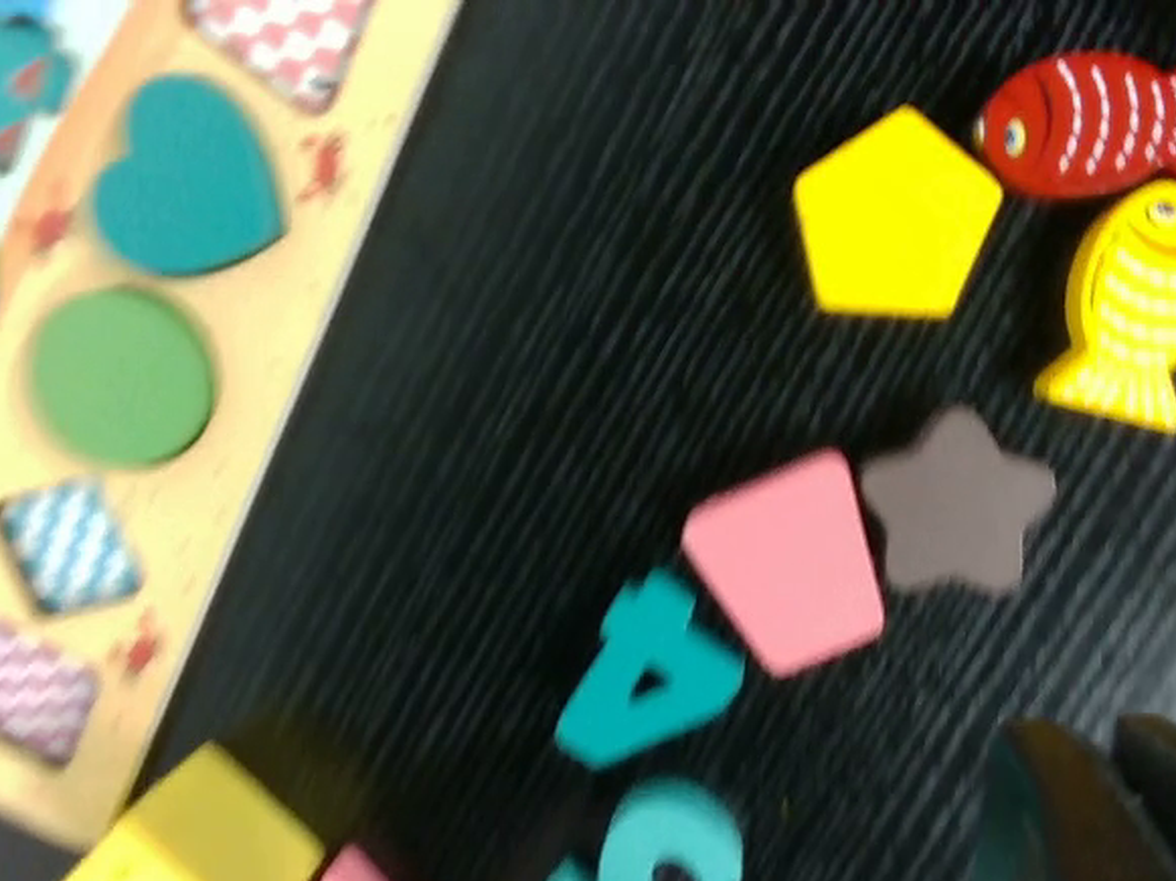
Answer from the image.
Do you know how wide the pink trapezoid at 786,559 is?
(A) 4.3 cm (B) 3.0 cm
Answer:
(B) 3.0 cm
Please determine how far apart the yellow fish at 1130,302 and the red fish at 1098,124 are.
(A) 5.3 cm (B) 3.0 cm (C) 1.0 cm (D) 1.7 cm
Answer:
(B) 3.0 cm
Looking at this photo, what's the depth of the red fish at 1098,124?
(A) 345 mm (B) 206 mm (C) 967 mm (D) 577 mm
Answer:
(B) 206 mm
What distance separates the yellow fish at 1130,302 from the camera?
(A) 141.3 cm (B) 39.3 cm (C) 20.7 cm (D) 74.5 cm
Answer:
(C) 20.7 cm
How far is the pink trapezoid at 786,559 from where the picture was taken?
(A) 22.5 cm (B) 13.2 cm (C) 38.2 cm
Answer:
(A) 22.5 cm
